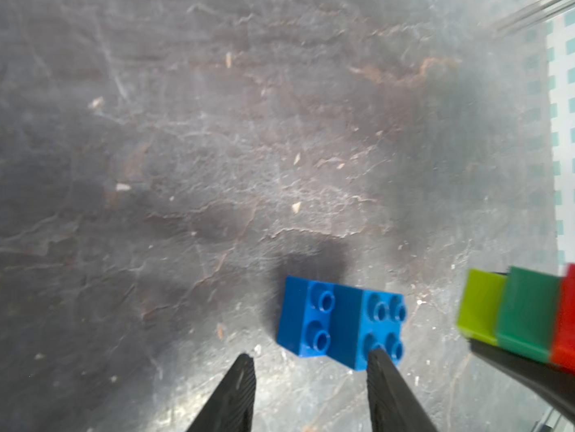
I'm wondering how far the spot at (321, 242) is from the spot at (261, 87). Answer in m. The spot at (261, 87) and the spot at (321, 242) sit about 0.084 m from each other.
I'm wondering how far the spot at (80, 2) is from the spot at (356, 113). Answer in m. The spot at (356, 113) and the spot at (80, 2) sit about 0.141 m from each other.
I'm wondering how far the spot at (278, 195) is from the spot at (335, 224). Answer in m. The spot at (335, 224) and the spot at (278, 195) sit about 0.042 m from each other.
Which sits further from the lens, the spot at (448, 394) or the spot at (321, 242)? Between the spot at (321, 242) and the spot at (448, 394), the one lying at greater depth is the spot at (448, 394).
